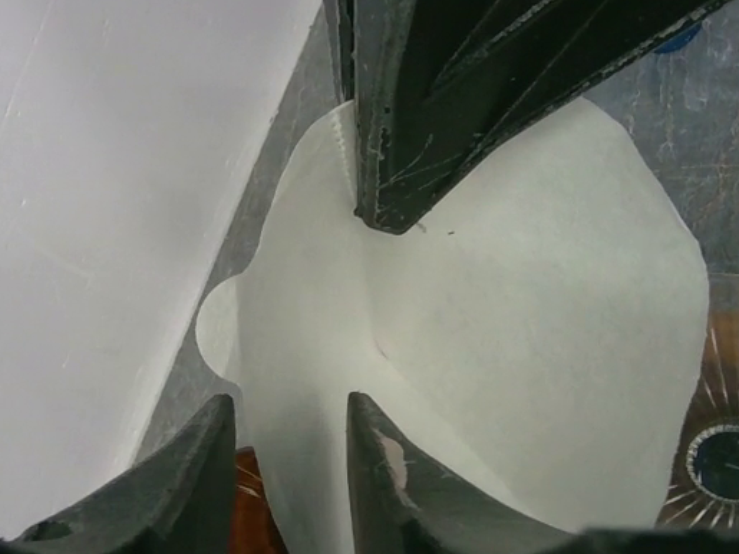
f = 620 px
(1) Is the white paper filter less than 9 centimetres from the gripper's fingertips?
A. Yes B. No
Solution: A. Yes
